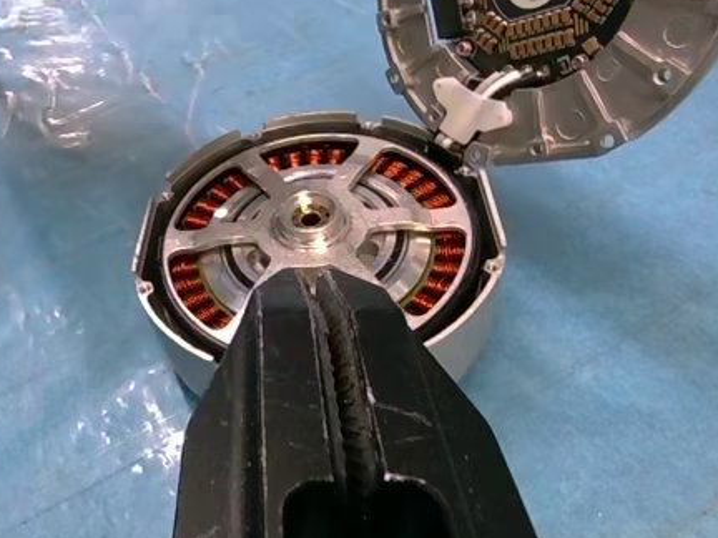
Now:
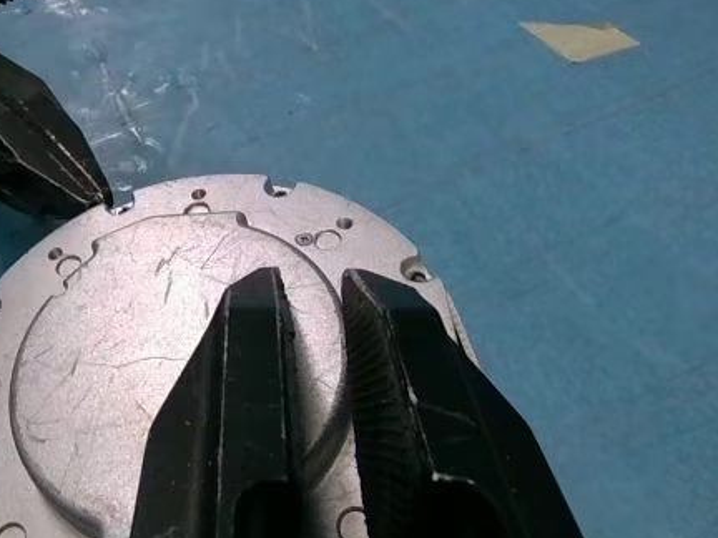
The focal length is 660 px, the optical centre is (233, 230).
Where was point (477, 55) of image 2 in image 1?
hidden
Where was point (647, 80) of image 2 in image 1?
hidden
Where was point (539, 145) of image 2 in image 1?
hidden
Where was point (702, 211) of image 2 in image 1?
hidden
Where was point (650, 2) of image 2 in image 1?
out of view
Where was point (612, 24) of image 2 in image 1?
hidden
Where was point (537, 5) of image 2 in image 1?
out of view
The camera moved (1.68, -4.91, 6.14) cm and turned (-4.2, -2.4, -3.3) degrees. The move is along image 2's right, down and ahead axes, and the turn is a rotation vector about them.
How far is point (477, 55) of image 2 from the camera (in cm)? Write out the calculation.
Match in image 1: hidden, so can't triangulate
Depth by eye ≈ 23.2 cm
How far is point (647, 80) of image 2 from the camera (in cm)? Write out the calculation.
Match in image 1: hidden, so can't triangulate
Depth by eye ≈ 21.1 cm
